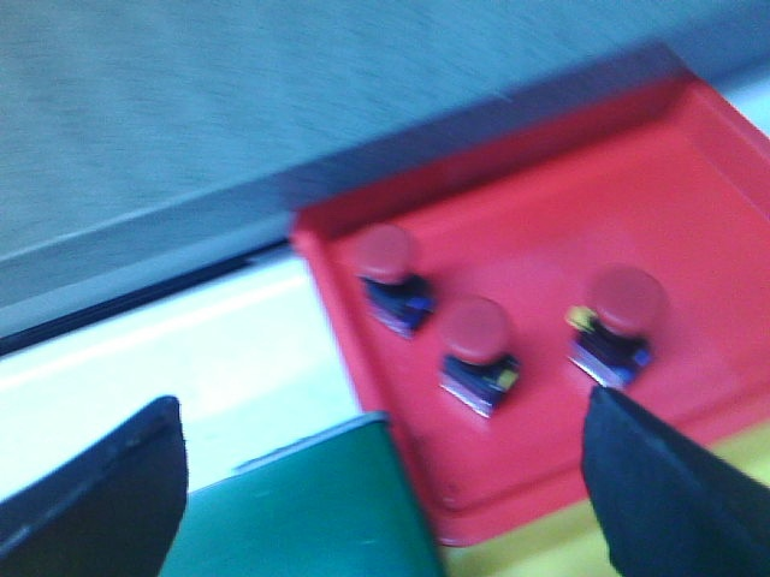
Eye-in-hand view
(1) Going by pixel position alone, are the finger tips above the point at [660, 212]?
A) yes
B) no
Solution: B)
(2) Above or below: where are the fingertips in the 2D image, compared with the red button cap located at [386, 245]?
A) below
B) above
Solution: A)
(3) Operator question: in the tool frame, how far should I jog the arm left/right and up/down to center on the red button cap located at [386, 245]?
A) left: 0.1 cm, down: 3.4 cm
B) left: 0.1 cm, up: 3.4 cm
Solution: A)
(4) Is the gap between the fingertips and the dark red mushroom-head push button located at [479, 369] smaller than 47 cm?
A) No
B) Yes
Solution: B)
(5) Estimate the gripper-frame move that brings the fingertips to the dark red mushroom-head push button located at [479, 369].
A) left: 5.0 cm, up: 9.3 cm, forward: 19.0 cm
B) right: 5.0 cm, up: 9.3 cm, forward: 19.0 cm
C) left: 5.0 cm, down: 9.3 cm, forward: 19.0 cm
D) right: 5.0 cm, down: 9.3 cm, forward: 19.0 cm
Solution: D)
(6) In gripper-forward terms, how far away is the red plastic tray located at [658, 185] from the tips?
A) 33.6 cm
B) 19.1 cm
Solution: A)
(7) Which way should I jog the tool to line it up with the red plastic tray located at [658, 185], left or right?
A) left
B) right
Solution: B)
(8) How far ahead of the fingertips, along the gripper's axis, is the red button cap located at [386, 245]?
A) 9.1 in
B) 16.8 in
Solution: A)
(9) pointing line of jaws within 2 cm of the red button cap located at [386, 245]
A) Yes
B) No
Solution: B)
